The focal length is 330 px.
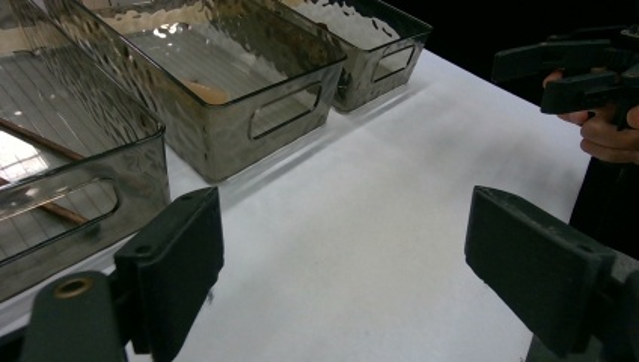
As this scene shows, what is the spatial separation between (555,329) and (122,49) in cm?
29.9

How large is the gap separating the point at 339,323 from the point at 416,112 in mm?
288

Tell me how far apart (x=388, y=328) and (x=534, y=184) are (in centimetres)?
25.8

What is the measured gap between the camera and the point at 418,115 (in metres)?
0.40

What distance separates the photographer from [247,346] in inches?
7.38

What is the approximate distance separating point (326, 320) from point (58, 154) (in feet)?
0.76

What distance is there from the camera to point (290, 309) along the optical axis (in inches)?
8.15

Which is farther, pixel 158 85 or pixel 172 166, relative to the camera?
pixel 172 166

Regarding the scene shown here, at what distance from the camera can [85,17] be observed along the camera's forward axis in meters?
0.26

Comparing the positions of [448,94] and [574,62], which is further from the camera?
[448,94]

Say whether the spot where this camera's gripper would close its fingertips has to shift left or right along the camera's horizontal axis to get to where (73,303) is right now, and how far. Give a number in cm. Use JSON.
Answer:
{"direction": "left", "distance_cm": 5.2}

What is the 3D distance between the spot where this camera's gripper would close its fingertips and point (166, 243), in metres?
0.06

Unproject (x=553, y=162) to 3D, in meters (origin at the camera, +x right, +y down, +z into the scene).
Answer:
(0.288, -0.024, 0.398)

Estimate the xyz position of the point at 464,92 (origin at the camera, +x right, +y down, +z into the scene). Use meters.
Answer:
(0.212, -0.129, 0.475)

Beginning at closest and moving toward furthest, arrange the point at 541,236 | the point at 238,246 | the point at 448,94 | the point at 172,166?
the point at 541,236, the point at 238,246, the point at 172,166, the point at 448,94

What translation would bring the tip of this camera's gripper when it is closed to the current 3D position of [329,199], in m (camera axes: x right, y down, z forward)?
(-0.001, 0.008, 0.165)

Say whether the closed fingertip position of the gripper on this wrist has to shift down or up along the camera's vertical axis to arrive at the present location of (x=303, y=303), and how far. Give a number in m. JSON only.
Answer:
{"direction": "down", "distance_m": 0.072}

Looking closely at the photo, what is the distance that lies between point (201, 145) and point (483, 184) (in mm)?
276

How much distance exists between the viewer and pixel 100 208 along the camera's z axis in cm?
22.2

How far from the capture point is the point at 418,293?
0.23 meters

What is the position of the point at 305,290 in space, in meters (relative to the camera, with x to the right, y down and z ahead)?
(-0.009, 0.073, 0.218)

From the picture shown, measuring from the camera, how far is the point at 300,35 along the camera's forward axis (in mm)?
323

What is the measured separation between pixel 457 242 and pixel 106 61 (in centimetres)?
33.9

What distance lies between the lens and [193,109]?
0.715 ft

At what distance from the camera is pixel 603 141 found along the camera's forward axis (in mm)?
280

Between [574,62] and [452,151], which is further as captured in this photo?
[452,151]

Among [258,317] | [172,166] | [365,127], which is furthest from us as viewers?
[365,127]
